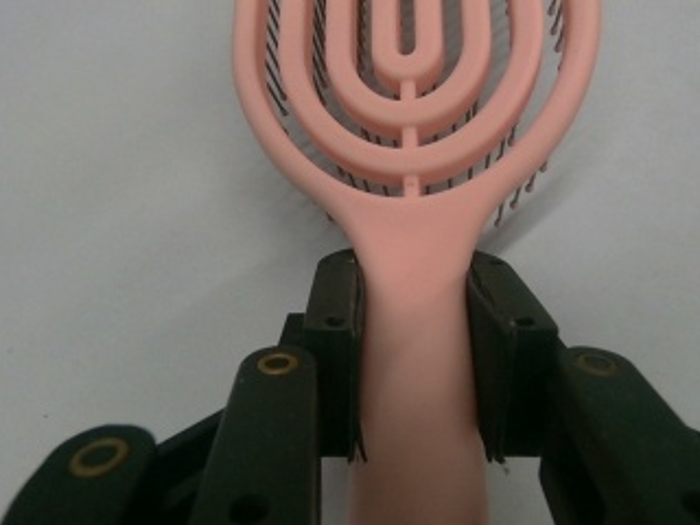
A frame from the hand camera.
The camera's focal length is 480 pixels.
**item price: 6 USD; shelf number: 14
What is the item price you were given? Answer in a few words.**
6 USD

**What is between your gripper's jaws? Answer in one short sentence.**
The handle of a pink hairbrush is between the jaws.

**I want to know how far the pink hairbrush at pixel (412, 99) is from the camera.**
From where the picture was taken, the pink hairbrush at pixel (412, 99) is about 8.4cm away.

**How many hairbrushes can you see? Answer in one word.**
One

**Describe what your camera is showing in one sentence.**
A black gripper's two jaws are closed around the handle of a pink vented hairbrush, with a plain whitish surface behind it.

**Find the depth of the spot at (484, 370).**
As far as I can tell, the spot at (484, 370) is 7.5cm from the camera.

